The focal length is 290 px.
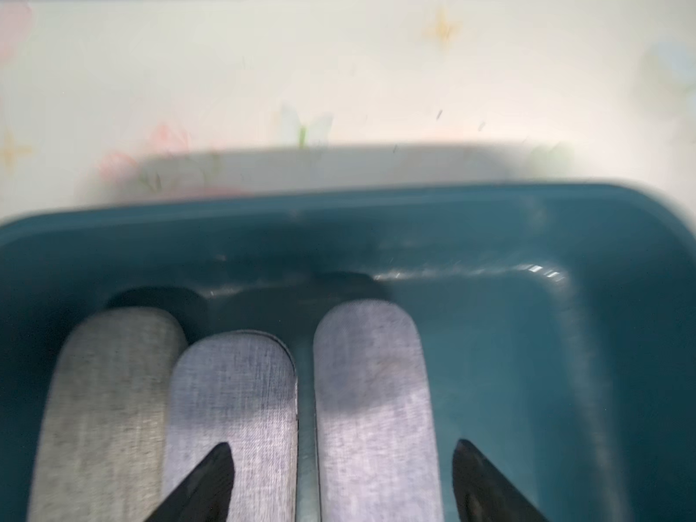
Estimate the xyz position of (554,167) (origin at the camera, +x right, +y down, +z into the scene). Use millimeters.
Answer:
(160, -67, 233)

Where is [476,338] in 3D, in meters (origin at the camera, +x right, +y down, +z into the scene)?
(0.085, 0.049, 0.192)

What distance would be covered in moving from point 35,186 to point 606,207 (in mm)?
335

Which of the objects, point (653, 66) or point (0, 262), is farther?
point (653, 66)

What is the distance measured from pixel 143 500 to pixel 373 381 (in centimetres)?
11.8

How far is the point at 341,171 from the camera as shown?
8.44 inches

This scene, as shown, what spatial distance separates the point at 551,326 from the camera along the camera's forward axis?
19.7 centimetres

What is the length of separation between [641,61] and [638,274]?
0.711 ft

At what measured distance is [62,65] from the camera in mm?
212

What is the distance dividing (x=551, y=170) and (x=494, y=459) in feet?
0.654

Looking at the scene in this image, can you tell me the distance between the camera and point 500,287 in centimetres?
20.1

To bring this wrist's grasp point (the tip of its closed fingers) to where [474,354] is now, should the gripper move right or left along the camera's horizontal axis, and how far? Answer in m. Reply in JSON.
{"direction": "right", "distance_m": 0.084}

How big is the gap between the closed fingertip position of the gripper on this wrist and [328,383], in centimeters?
4.9

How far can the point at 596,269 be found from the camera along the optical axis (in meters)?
0.178

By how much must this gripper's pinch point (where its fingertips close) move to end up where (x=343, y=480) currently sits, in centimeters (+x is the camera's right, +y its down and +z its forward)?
(-0.1, 3.9, 3.8)

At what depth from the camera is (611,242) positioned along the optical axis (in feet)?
0.530

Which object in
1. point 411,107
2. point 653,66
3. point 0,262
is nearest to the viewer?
point 0,262

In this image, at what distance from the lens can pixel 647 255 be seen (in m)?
0.154

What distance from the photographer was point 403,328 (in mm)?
158

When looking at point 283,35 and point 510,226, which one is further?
point 283,35

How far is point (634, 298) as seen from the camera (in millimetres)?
165

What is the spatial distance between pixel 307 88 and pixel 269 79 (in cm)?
2.9

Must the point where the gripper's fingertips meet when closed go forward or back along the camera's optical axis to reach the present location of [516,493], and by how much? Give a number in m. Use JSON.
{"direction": "back", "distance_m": 0.024}

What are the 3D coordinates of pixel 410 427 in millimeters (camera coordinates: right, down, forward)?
(31, 78, 142)

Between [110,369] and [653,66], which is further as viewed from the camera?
[653,66]

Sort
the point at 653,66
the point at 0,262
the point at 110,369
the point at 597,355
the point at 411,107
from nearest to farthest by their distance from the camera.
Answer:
the point at 0,262 → the point at 110,369 → the point at 597,355 → the point at 411,107 → the point at 653,66

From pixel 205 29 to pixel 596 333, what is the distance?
340 mm
